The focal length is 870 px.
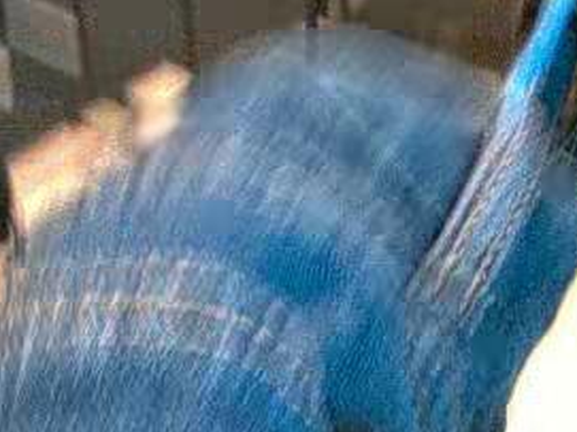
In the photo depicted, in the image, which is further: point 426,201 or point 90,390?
point 426,201

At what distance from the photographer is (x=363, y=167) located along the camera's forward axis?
14.0 cm

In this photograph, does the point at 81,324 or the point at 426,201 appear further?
the point at 426,201

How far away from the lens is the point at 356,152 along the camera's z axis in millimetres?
142

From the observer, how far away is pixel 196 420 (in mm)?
76

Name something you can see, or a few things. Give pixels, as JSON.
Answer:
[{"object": "blue hanger bar", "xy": [543, 77]}]

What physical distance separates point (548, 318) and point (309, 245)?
0.07 m

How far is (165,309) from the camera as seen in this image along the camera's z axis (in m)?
0.09

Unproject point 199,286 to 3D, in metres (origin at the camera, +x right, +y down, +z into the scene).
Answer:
(-0.010, 0.008, 0.094)

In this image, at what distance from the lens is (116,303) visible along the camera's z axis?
0.294 feet

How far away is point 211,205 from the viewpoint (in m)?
0.12

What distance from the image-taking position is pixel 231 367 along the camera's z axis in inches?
3.25

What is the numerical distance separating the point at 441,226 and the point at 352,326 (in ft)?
0.13

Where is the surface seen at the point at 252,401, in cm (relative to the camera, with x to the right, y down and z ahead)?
(-0.4, 1.7, 8.0)

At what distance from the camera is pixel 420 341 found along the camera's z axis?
0.12 metres
